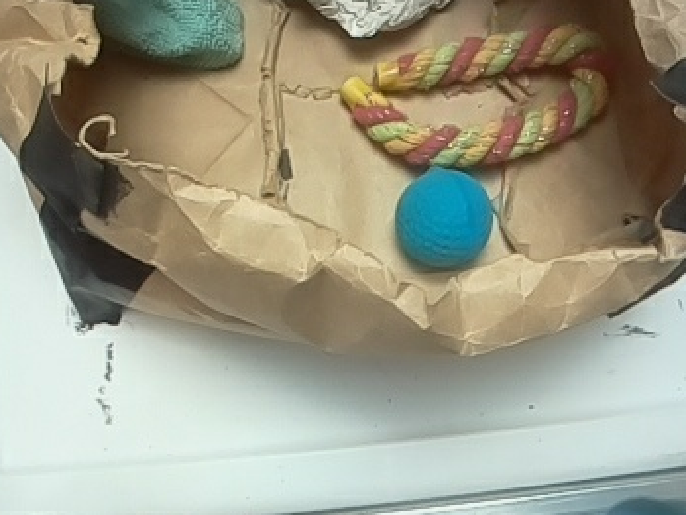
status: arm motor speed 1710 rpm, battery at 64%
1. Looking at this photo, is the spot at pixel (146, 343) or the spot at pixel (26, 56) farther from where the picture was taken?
the spot at pixel (146, 343)
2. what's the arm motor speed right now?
the arm motor speed is 1710 rpm.
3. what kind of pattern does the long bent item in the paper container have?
it has twisted spiral stripes in pink, yellow and green.
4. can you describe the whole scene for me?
a crumpled brown paper container with black tape on its sides sits open on a white surface with a few dark marks. inside are a textured blue ball, a bent multicoloured twisted piece, a teal fabric-like item and something silvery and crumpled at the top edge.
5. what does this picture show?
it shows an open brown paper container on a white surface, holding a blue ball, a colourful twisted rope-like item, a teal cloth-like item and some crumpled foil.
